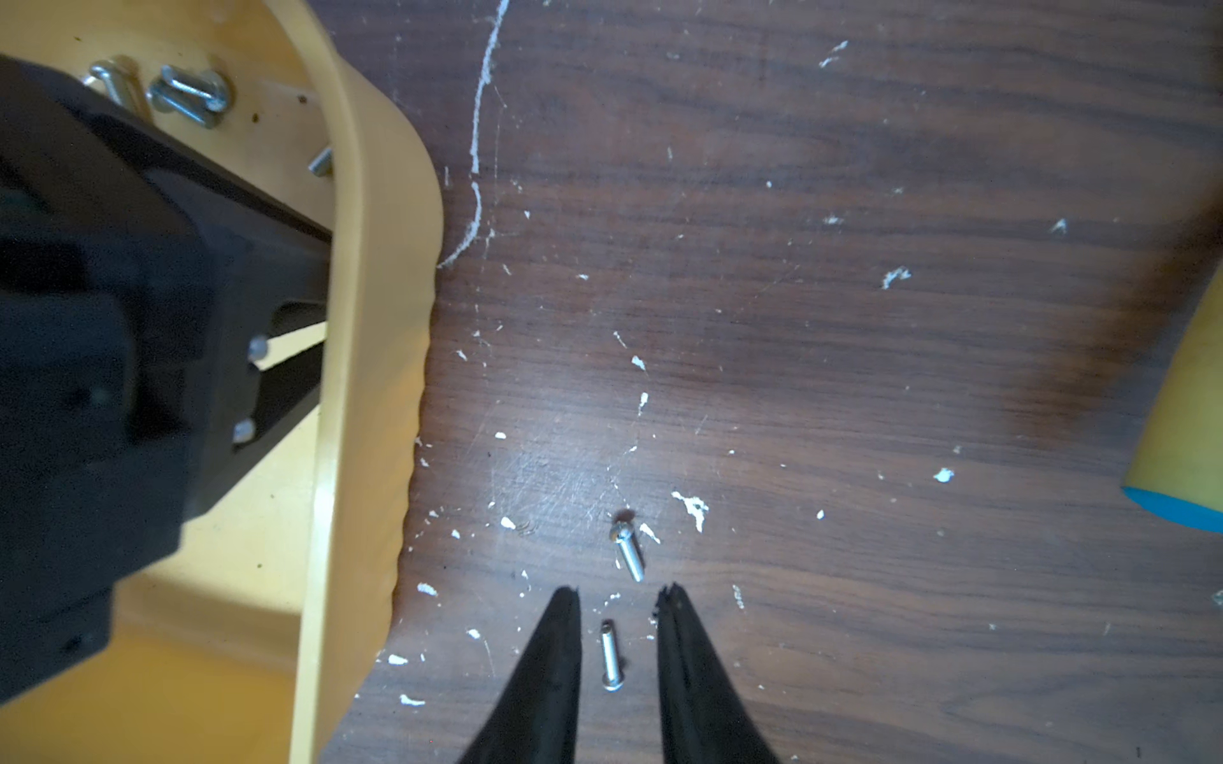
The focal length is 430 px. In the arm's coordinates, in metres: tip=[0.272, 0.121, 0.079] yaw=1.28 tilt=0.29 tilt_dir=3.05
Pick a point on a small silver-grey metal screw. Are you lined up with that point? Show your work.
Small silver-grey metal screw: pixel (622, 531)
Going straight down, the gripper lands at: (624, 479)
Error right in the image ≈ 0.000 m
Error up in the image ≈ -0.020 m
Image right, in the arm's axes = (cos(yaw), sin(yaw)) = (cos(1.28), sin(1.28)) = (0.287, 0.958)
Image up, in the arm's axes = (-sin(yaw), cos(yaw)) = (-0.958, 0.287)
Move = error right × image right + error up × image up = 0.000 × (0.287, 0.958) + (-0.020) × (-0.958, 0.287) = (0.019, -0.006) m
New position = tip + move = (0.272, 0.121) + (0.019, -0.006) = (0.291, 0.115) m
Length of the move = √(0.019² + (-0.006)²) = 0.01992 m
Lined up (within 0.02 m)? 0.01992 < 0.02, so yes
